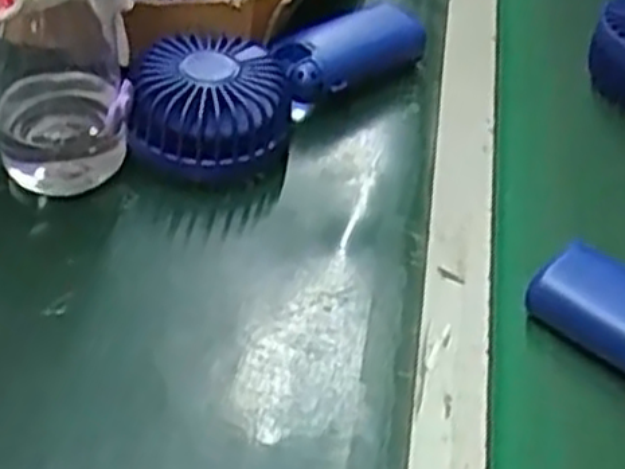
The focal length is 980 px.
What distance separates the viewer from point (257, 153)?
19.44 inches

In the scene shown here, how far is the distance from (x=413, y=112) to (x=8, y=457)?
286 mm

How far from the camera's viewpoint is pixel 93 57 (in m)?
0.47

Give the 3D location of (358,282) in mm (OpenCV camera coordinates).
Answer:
(21, 23, 461)

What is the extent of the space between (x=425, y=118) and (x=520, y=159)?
0.914ft

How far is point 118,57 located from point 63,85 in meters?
0.03

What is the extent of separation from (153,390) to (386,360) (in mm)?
100

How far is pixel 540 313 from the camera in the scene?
46.7 cm

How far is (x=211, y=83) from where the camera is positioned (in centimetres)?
48.7

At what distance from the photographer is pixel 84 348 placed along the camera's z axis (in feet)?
1.39

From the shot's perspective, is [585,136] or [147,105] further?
[585,136]

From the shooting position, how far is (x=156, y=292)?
451 millimetres

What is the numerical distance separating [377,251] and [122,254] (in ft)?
0.40

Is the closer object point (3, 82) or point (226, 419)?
point (226, 419)

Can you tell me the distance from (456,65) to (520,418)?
8.63 inches

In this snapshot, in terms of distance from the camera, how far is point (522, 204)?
0.80 m

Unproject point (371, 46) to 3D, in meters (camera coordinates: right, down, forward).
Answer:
(0.035, -0.111, 0.577)

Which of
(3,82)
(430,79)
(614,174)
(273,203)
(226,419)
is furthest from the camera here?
(614,174)

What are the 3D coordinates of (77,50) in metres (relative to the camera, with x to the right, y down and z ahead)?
(-0.114, -0.090, 0.468)

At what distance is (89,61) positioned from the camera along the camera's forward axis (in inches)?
18.71

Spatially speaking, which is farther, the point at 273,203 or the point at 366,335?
the point at 273,203

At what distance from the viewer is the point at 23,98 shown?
47.0cm

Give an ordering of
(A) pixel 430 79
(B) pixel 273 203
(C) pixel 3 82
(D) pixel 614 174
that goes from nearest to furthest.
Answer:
(C) pixel 3 82 < (B) pixel 273 203 < (A) pixel 430 79 < (D) pixel 614 174
